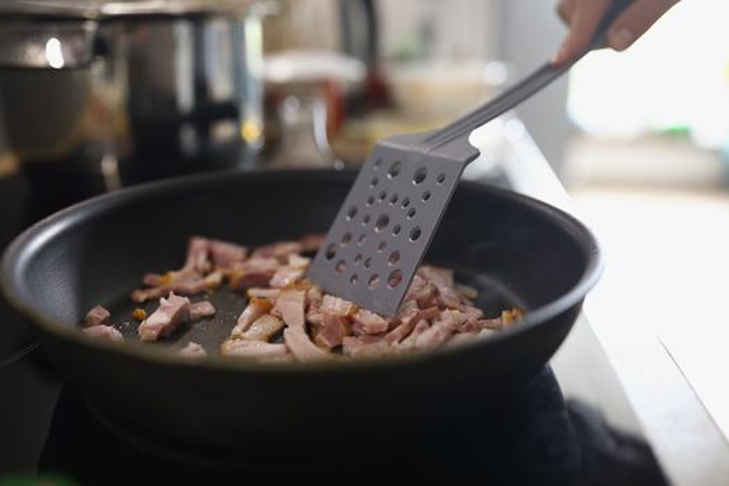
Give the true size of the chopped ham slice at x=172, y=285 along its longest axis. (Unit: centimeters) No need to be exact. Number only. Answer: 4
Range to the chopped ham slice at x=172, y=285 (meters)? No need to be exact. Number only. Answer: 0.53
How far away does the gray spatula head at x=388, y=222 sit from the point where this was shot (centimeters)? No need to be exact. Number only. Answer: 51
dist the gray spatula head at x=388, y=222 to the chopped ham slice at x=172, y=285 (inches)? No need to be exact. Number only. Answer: 4
